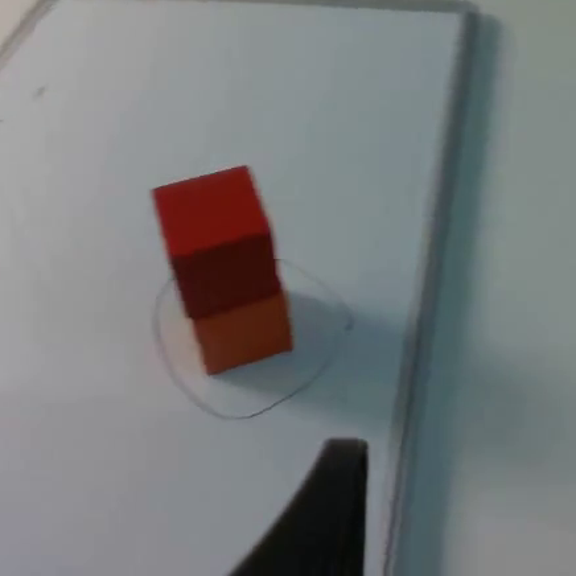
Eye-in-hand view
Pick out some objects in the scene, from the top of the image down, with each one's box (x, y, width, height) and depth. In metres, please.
red cube: [153, 166, 128, 152], 0.384 m
orange cube: [193, 293, 100, 82], 0.434 m

